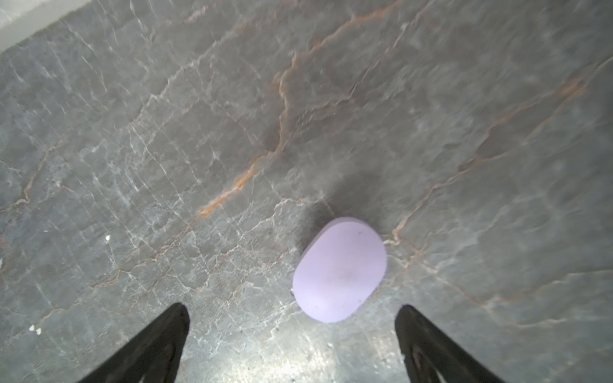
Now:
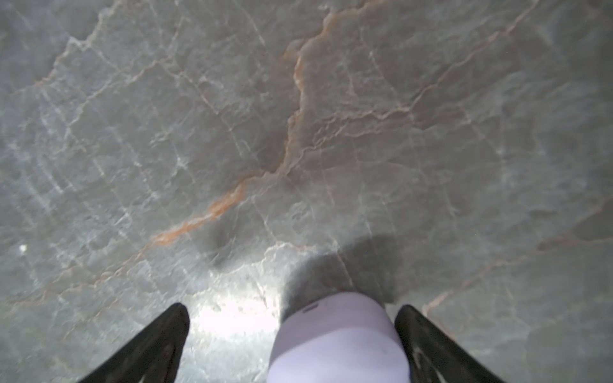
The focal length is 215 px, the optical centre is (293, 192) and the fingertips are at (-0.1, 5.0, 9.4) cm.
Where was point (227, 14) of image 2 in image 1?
[238, 66]
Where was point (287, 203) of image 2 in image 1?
[285, 170]
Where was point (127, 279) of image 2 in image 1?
[179, 249]
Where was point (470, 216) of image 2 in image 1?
[406, 156]
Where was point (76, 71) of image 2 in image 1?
[153, 113]
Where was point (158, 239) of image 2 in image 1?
[201, 212]
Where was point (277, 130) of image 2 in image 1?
[273, 124]
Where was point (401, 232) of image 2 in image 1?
[363, 176]
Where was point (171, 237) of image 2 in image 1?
[209, 209]
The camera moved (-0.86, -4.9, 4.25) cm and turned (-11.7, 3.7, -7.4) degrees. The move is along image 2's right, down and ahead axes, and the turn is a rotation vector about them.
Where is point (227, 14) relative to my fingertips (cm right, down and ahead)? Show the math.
In image 1: (238, 66)
Lens distortion: small, but non-square pixels can throw off triangulation
Depth ≈ 8.2 cm
Right of the camera ≈ -2.5 cm
Down from the camera ≈ -6.3 cm
Offset = (right, down, depth) - fingertips = (-2.5, -6.3, 8.2) - (-0.1, 5.0, 9.4) = (-2.4, -11.3, -1.2) cm
Between the fingers? no
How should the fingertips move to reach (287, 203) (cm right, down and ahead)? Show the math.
In image 1: (285, 170)
Lens distortion: small
Without the rotation = (285, 170) rotated by (11.7, -3.7, 7.4) degrees = (276, 122)
Shift in y = 122 - 203 = -81 px
Pixels from centre = 122 - 192 = -70 px
Depth = (focal length × move down - pixels from centre × move ahead) / shift = (215 × (-4.9) - (-70) × 4.25) / (-81) = (-1053.5 - (-297.5)) / (-81) = -756 / (-81) = 9.3 cm
Right of the camera = (x - centre x) × depth / focal length = (287 - 293) × 9.3 / 215 = -0.3 cm
Down from the camera = (y - centre y) × depth / focal length = (203 - 192) × 9.3 / 215 = 0.5 cm
Offset = (right, down, depth) - fingertips = (-0.3, 0.5, 9.3) - (-0.1, 5.0, 9.4) = (-0.2, -4.5, -0.1) cm
Between the fingers? no
